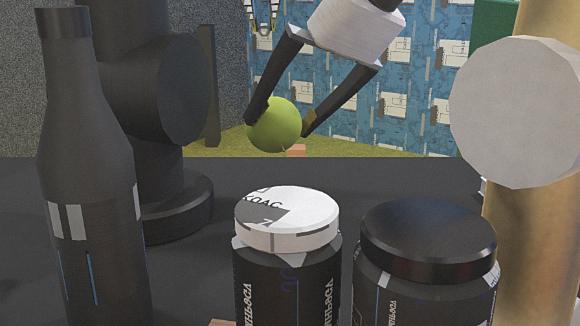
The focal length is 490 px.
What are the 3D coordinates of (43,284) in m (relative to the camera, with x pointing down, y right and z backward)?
(0.105, -0.213, -0.425)

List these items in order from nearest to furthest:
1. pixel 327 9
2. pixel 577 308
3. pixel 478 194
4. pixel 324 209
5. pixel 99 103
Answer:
pixel 324 209, pixel 99 103, pixel 577 308, pixel 327 9, pixel 478 194

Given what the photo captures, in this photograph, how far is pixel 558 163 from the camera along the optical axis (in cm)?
24.3

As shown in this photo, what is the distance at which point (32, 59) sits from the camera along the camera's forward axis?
2524 millimetres

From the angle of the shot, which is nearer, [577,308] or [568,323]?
[568,323]

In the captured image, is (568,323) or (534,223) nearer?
(534,223)

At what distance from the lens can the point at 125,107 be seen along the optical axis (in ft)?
1.448

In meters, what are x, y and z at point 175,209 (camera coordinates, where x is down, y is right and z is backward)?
(0.045, -0.112, -0.484)

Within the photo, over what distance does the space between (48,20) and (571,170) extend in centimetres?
29.4

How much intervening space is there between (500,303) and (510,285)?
16 millimetres

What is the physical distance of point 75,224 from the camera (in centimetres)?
31.1

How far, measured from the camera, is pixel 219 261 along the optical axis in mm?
457

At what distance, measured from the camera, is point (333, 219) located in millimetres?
255

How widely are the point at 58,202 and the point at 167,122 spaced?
159 millimetres

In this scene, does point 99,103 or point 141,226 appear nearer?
point 99,103

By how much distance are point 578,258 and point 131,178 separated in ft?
0.920

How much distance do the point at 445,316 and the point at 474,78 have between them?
0.426 ft

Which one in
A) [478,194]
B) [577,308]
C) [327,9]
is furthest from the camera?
[478,194]

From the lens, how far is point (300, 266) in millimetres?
247

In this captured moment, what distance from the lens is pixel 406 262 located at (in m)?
0.229

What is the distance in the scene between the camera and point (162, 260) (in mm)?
460

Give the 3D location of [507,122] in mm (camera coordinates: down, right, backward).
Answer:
(-21, 116, -261)
